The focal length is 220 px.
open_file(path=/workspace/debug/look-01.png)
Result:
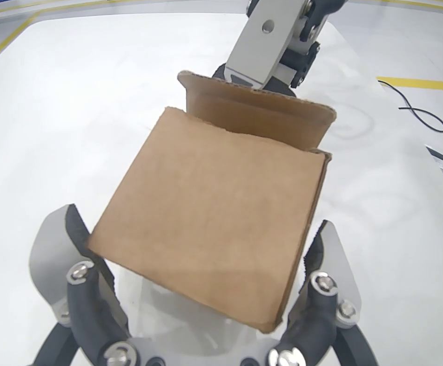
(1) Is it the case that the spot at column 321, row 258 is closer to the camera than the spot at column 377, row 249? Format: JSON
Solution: {"value": true}
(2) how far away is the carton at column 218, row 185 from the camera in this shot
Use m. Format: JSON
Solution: {"value_m": 0.105}
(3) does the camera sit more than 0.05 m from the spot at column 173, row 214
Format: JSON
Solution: {"value": true}
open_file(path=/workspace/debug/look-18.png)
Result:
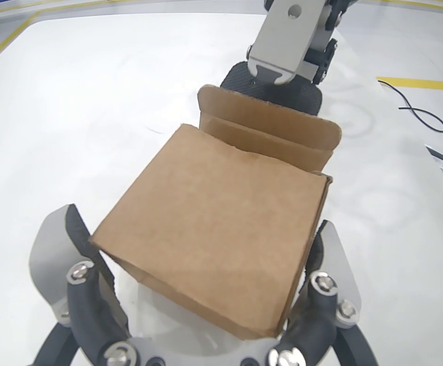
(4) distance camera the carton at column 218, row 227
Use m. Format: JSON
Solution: {"value_m": 0.098}
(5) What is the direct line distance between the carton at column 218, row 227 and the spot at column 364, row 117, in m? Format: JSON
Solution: {"value_m": 0.273}
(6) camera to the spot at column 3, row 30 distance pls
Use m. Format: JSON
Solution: {"value_m": 2.056}
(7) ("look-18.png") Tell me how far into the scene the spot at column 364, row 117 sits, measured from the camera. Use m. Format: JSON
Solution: {"value_m": 0.284}
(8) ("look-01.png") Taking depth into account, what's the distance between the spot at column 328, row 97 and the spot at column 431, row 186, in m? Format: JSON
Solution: {"value_m": 0.157}
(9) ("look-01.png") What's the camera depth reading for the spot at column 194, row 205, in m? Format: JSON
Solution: {"value_m": 0.097}
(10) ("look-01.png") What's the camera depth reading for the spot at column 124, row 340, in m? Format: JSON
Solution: {"value_m": 0.058}
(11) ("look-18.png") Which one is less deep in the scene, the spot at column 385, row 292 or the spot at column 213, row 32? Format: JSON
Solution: {"value": "spot at column 385, row 292"}
